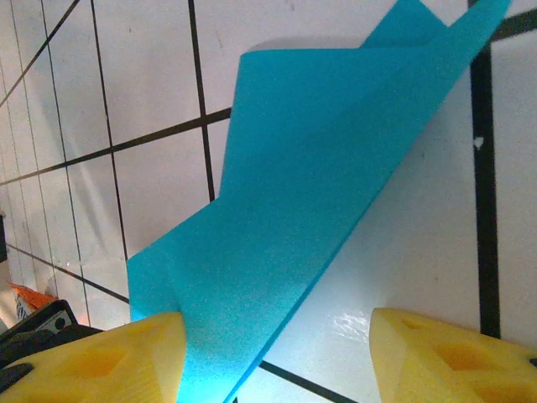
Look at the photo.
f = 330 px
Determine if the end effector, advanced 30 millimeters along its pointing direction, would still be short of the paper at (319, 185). No
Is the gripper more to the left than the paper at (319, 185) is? Yes
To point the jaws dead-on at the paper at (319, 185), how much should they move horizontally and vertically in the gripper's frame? 12 millimeters right, 37 millimeters up
